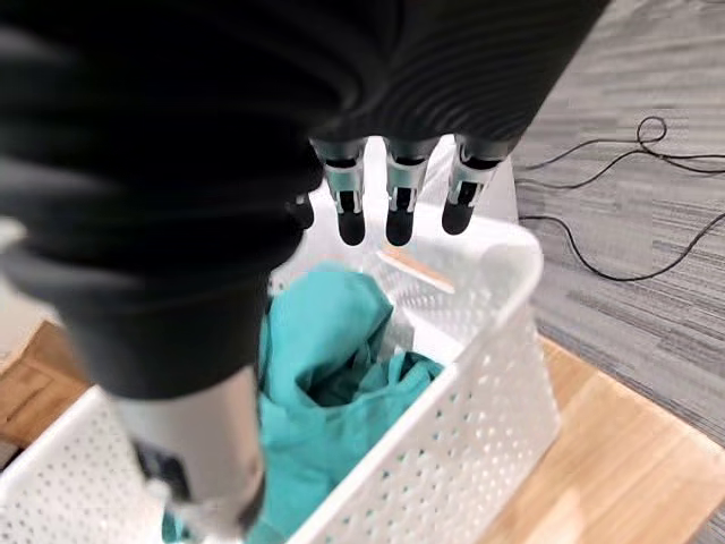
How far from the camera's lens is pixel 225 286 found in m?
0.055

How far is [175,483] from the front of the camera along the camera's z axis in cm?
7.1

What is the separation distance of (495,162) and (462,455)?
0.464ft

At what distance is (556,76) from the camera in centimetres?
7.8

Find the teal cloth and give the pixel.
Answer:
(330,362)

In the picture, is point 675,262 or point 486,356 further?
point 675,262

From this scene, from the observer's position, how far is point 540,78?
0.244 feet

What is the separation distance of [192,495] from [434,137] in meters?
0.106

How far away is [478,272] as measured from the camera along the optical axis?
20.5cm

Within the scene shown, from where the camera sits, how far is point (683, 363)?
720 millimetres

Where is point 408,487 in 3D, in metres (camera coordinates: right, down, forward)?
(0.024, 0.089, 0.150)

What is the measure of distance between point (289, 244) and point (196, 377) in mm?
29

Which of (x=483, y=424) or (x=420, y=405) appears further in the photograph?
(x=483, y=424)

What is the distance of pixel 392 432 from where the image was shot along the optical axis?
0.440 ft

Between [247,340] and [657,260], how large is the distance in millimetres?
1051

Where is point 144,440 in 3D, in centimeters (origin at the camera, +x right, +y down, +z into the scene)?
(-4.1, 3.0, 6.7)

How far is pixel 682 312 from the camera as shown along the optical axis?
75.0 cm

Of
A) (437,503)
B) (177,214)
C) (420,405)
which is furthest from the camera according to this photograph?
(437,503)
